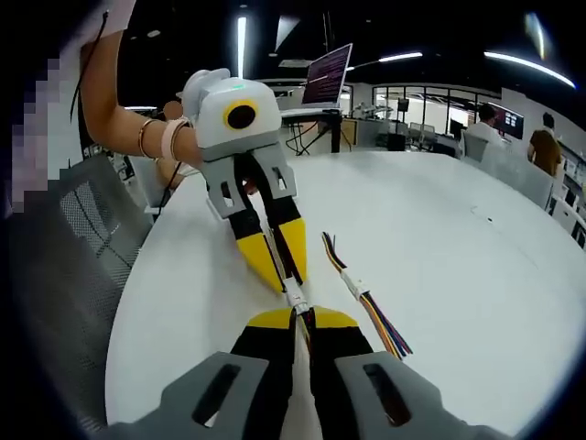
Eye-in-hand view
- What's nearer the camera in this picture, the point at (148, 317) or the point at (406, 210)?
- The point at (148, 317)
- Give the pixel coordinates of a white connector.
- (295, 298)
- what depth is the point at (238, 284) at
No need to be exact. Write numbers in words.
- Seventeen centimetres
